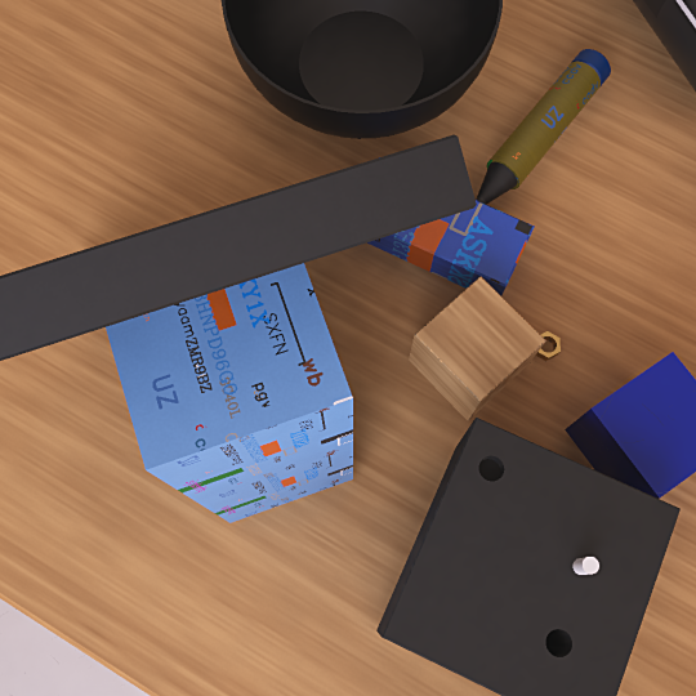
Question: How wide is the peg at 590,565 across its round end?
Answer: around 0.2 inches

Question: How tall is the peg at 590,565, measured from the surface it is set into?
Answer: around 0.4 inches

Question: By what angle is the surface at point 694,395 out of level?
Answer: around 0 degrees

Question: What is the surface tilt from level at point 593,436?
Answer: around 90 degrees

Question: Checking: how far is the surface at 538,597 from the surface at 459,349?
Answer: around 3.5 inches

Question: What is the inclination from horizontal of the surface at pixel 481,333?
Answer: around 0 degrees

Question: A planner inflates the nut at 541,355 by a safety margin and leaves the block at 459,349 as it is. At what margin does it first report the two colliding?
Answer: around 0.2 inches

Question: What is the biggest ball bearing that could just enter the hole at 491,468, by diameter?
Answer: around 0.3 inches

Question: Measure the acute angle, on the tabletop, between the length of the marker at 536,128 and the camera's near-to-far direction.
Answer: around 40 degrees

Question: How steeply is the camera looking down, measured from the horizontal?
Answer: around 73 degrees

